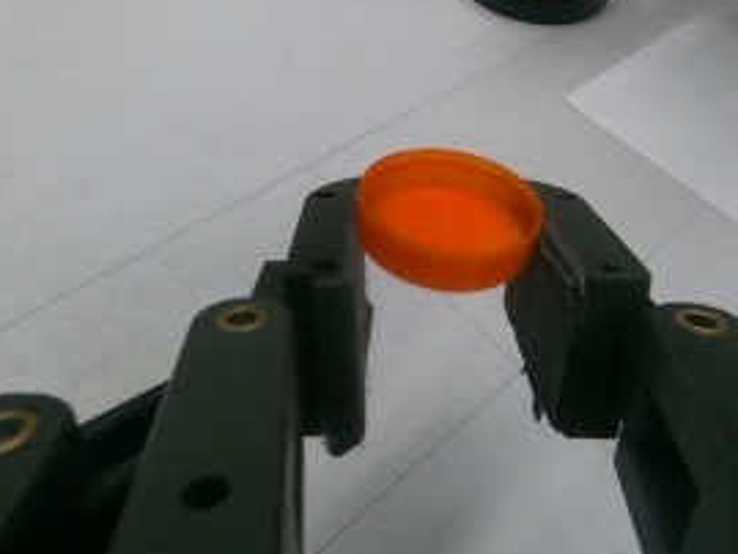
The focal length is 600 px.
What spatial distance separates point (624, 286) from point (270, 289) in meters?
0.052

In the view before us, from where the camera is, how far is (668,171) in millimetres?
200

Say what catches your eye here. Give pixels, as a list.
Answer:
- orange cap (448,215)

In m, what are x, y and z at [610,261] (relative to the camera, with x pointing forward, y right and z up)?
(0.084, 0.035, 0.002)

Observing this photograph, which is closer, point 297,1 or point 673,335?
point 673,335

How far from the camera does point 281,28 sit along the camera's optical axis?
9.12 inches

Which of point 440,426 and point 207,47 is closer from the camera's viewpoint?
point 440,426

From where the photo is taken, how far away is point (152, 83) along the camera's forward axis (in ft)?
0.686

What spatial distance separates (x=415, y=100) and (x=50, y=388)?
0.479ft

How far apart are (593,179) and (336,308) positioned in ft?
0.470

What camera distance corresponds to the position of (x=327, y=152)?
0.196 meters

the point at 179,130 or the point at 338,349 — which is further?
the point at 179,130

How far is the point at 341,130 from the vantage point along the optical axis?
0.202 meters

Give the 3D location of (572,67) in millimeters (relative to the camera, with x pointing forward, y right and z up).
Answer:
(230, 80, 82)

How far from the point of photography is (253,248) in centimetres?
17.2

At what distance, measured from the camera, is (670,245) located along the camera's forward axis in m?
0.181

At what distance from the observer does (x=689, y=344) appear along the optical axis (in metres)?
0.072

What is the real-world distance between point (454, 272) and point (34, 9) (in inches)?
8.52
